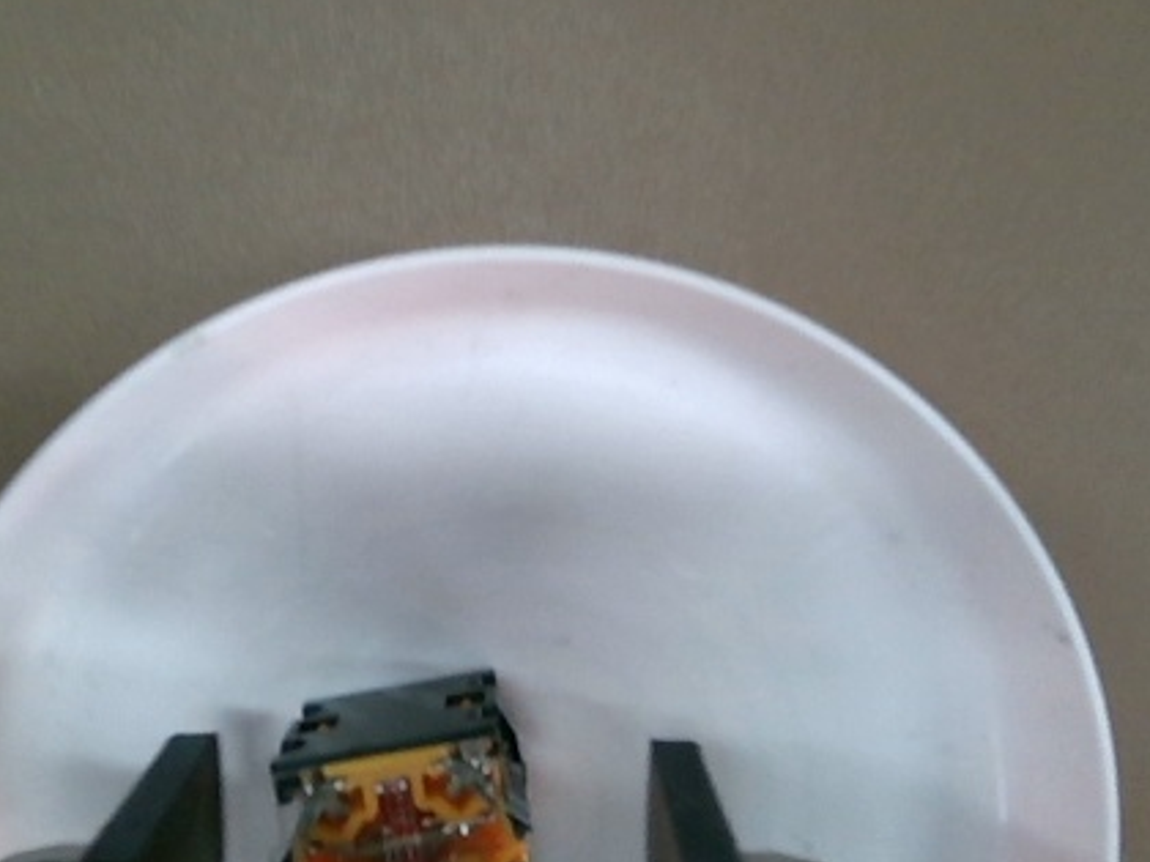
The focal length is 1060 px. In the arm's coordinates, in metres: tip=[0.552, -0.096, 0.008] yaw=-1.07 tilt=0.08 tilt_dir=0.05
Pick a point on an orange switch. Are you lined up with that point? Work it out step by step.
Orange switch: at (420, 844)
Spot straight below the gripper: (440, 792)
Error right in the image ≈ -0.003 m
Error up in the image ≈ -0.001 m
Image right, in the arm's axes = (cos(yaw), sin(yaw)) = (cos(-1.07), sin(-1.07)) = (0.480, -0.877)
Image up, in the arm's axes = (-sin(yaw), cos(yaw)) = (0.877, 0.480)
Move = error right × image right + error up × image up = -0.003 × (0.480, -0.877) + (-0.001) × (0.877, 0.480) = (-0.002, 0.002) m
New position = tip + move = (0.552, -0.096) + (-0.002, 0.002) = (0.550, -0.094) m
Length of the move = √((-0.002)² + 0.002²) = 0.003 m
Lined up (within 0.02 m)? 0.003 < 0.02, so yes
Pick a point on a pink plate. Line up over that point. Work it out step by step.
Pink plate: at (776, 488)
Spot straight below the gripper: (440, 792)
Error right in the image ≈ 0.053 m
Error up in the image ≈ 0.046 m
Image right, in the arm's axes = (cos(yaw), sin(yaw)) = (cos(-1.07), sin(-1.07)) = (0.480, -0.877)
Image up, in the arm's axes = (-sin(yaw), cos(yaw)) = (0.877, 0.480)
Move = error right × image right + error up × image up = 0.053 × (0.480, -0.877) + 0.046 × (0.877, 0.480) = (0.066, -0.024) m
New position = tip + move = (0.552, -0.096) + (0.066, -0.024) = (0.618, -0.120) m
Length of the move = √(0.066² + (-0.024)²) = 0.070 m
Lined up to begin with (within 0.02 m)? 0.070 ≥ 0.02, so no
